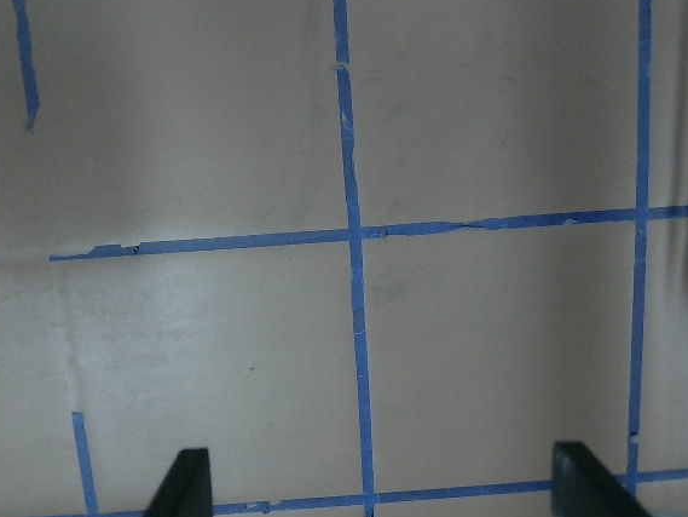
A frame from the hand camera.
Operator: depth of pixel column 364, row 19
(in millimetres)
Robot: approx. 424 millimetres
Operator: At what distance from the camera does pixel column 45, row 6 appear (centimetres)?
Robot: approx. 41.4 centimetres
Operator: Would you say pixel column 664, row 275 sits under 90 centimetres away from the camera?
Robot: yes
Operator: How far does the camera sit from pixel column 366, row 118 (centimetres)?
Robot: approx. 43.8 centimetres
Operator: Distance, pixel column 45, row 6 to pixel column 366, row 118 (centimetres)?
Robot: approx. 25.6 centimetres
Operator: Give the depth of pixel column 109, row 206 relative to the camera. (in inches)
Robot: approx. 17.5 inches
